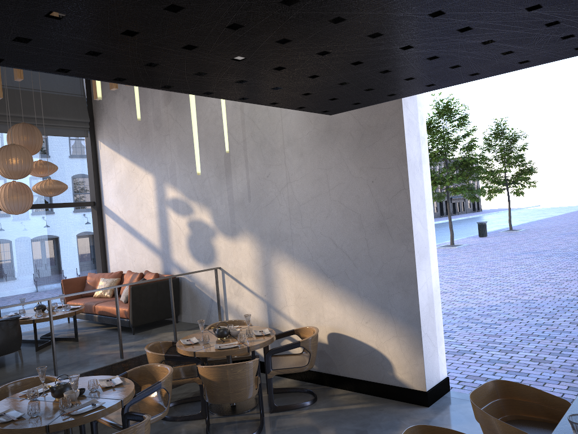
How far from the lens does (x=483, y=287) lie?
38.1 feet

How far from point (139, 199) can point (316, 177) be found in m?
3.72

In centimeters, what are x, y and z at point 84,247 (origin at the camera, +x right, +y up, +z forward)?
(-369, -55, 903)

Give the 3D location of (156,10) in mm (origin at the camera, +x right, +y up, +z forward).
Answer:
(-143, 221, 537)

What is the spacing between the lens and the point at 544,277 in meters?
12.3

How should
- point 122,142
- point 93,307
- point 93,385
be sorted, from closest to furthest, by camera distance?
point 93,385 < point 93,307 < point 122,142

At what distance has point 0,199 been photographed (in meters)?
6.98

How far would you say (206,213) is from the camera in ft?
23.5

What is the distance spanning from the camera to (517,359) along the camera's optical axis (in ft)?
21.1

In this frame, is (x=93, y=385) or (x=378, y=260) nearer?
(x=93, y=385)

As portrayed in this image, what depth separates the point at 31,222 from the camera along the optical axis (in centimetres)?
837

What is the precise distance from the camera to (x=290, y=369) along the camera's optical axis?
528 cm

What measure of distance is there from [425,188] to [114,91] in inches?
228

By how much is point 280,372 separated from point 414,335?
4.71 ft

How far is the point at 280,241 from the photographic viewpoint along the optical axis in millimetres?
6258

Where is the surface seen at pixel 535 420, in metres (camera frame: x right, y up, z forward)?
(1.33, -1.10, 2.70)

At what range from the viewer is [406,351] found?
204 inches

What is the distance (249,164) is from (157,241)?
2.43 metres

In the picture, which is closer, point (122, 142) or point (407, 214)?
point (407, 214)

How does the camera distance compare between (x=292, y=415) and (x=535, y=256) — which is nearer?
(x=292, y=415)

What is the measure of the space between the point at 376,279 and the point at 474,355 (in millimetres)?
2373

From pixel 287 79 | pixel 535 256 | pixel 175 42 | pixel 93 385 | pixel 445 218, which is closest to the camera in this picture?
pixel 175 42

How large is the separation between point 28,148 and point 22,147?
397 millimetres
